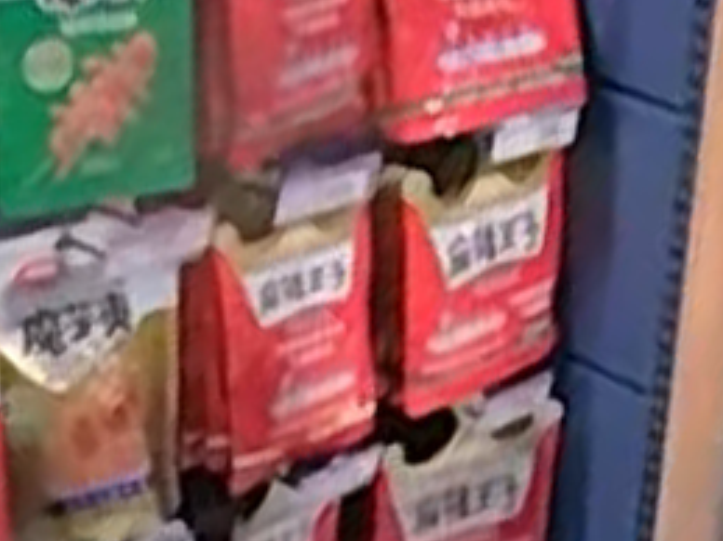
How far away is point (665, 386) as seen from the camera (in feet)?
6.612

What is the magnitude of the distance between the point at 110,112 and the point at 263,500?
0.442 metres

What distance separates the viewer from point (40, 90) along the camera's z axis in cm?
156.6

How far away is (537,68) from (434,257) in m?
0.196

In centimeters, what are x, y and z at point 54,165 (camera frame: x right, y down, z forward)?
(-23.3, -7.9, 159.1)

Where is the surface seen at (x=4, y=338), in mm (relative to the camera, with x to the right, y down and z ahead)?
(-283, 54, 1661)

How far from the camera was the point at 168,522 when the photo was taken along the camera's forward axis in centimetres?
174.9

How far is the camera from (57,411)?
5.608 ft

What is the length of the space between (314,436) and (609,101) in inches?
16.25

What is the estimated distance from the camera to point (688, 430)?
6.673ft

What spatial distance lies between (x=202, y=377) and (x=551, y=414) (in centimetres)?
43.5

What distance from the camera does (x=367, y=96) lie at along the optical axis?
6.064 feet

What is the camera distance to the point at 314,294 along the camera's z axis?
177.8 cm

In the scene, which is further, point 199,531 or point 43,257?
point 199,531

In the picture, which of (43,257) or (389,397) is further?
(389,397)

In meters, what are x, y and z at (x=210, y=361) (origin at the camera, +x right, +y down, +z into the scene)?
(-0.127, 0.077, 1.761)

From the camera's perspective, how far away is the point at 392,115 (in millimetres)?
1861

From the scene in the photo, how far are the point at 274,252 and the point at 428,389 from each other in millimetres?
261

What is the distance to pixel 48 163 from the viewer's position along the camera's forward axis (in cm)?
158.8

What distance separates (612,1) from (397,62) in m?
0.210
